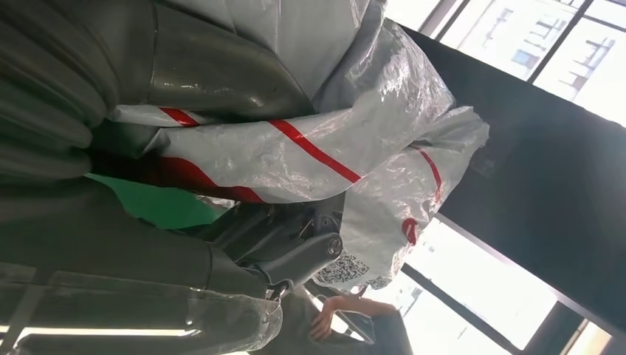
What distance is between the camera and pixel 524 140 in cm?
26.2

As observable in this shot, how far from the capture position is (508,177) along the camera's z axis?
25.9cm

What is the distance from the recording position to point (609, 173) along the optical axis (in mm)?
241

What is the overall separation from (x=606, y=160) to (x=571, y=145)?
2.5 centimetres

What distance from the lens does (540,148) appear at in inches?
10.13

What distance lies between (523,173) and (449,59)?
122 millimetres

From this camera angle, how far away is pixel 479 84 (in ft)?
0.922

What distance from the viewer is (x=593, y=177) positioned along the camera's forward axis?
24.3 centimetres

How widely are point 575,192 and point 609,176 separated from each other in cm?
2.7

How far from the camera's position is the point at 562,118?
25.9 cm

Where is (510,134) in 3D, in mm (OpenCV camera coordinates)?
(167, -39, 265)

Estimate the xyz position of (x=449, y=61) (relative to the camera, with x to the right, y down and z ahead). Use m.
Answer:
(0.127, -0.111, 0.293)

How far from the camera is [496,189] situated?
0.259 m

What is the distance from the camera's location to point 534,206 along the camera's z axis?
0.249 metres

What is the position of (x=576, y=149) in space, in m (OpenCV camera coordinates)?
(0.211, -0.026, 0.251)

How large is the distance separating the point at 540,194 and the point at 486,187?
39 millimetres
